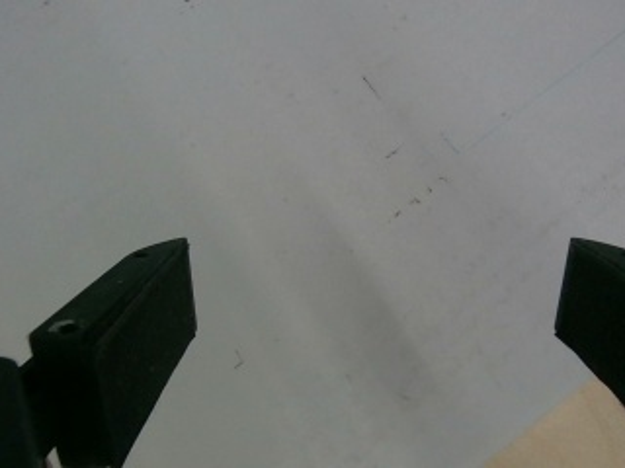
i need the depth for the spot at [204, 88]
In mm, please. 233 millimetres
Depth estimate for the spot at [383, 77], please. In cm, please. 22.4 centimetres
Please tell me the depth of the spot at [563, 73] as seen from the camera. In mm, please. 214 millimetres
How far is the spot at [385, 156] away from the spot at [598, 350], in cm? 14.9 centimetres
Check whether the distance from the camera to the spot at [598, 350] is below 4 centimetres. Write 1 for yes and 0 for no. 0
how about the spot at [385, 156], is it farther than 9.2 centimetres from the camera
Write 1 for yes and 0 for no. 1
